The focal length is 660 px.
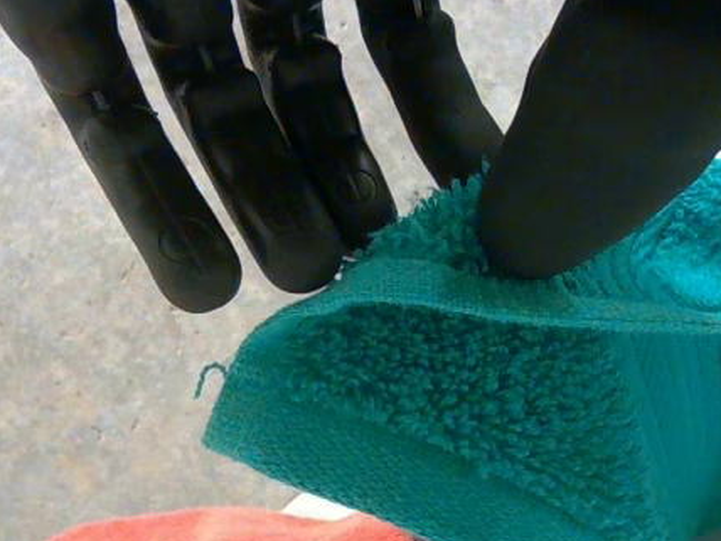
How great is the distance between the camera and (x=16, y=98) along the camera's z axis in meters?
0.576

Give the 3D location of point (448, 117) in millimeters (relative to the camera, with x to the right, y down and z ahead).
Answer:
(19, -33, 146)

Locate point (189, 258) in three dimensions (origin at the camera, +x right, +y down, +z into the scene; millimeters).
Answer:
(-31, -2, 122)

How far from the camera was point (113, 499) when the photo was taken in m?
0.576

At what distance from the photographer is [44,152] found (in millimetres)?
579

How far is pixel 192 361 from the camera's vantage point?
0.604 m

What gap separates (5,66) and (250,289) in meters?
0.281

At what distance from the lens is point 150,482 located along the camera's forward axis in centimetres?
58.6

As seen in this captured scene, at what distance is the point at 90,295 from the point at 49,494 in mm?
174

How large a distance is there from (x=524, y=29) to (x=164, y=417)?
1.797ft

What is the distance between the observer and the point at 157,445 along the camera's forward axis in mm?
590

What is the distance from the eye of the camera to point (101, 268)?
58.6 centimetres

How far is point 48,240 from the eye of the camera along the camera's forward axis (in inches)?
22.64

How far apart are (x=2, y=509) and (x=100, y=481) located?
3.11 inches

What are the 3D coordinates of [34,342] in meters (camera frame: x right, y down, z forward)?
(-0.278, 0.062, 0.567)

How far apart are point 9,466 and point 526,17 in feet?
2.209

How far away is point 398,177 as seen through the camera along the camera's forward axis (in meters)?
0.674

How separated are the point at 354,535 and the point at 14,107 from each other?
1.573 ft
